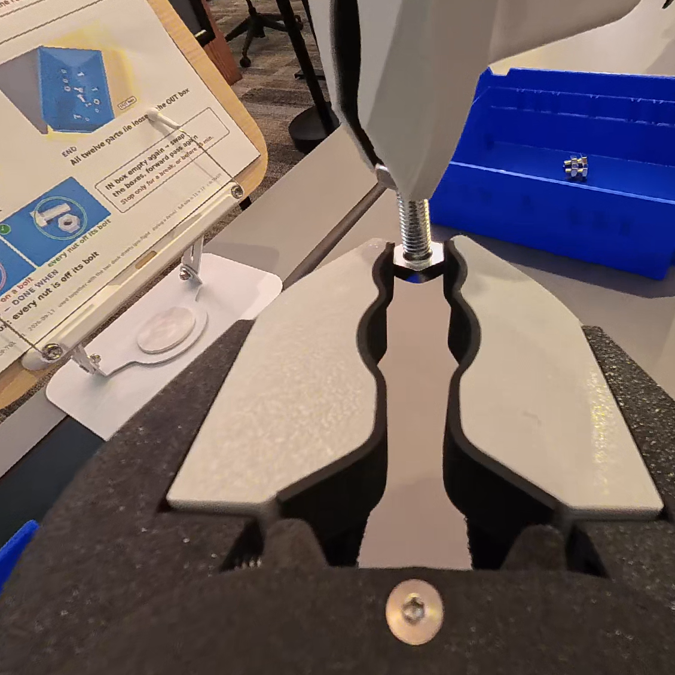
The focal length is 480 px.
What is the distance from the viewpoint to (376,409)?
0.079m

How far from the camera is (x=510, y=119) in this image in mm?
579

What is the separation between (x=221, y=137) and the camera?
0.455 m

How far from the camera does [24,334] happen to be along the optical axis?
38.0cm

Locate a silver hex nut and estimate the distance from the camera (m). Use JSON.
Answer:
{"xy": [419, 263], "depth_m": 0.125}

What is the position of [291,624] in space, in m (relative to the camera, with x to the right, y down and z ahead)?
(-0.003, 0.028, 0.054)

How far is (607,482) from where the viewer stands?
6.4 centimetres

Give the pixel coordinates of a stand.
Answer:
(227, 55)

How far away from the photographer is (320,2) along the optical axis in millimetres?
100

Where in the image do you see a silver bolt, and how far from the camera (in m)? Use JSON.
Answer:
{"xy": [414, 222], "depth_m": 0.117}

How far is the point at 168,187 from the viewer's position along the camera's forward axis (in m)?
0.429

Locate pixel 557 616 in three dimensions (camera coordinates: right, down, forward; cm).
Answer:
(2.3, 2.8, 5.0)

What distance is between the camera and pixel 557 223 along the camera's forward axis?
1.389ft
